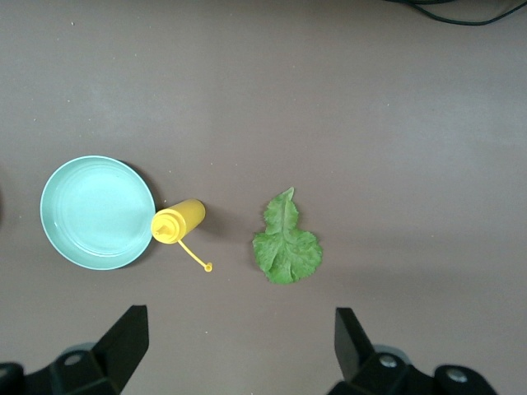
Suppose the green lettuce leaf gets packed so it sits right over the yellow squeeze bottle at (173,222). In the photo, does the green lettuce leaf move left or right?
A. right
B. left
B

If the gripper's lateral error is its position minus the yellow squeeze bottle at (173,222)'s, with leftward positive in the camera view, is that error negative or positive?
A. positive
B. negative
B

If the gripper moved left, as seen from its wrist camera, would that carry it toward the green lettuce leaf?
A. no
B. yes
A

